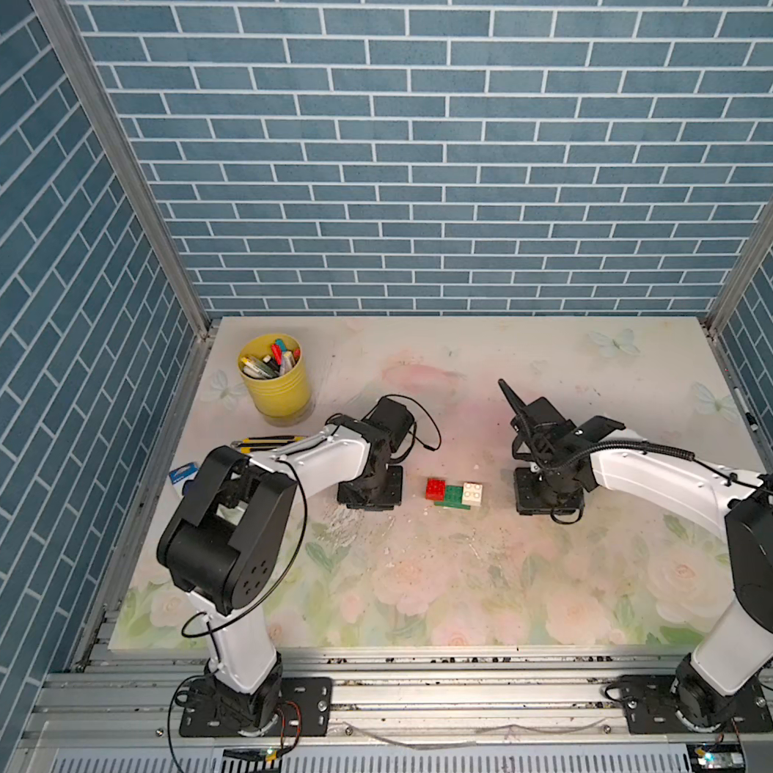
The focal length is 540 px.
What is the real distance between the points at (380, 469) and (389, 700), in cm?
33.3
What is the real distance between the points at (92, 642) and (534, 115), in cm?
109.8
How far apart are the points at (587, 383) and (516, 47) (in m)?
0.636
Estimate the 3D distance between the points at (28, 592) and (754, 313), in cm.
136.0
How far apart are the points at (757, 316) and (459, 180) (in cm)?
68.7
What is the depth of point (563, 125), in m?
0.915
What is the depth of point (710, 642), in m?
0.621
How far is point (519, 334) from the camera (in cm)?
122.3
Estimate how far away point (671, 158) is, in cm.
97.2
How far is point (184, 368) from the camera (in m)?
1.205
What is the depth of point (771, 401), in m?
1.085
